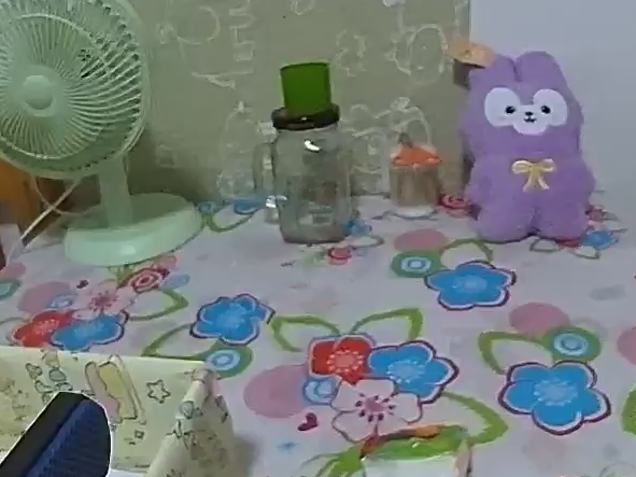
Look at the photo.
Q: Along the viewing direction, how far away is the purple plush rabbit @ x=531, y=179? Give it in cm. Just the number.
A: 68.2
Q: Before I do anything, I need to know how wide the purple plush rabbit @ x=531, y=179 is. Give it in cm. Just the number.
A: 12.2
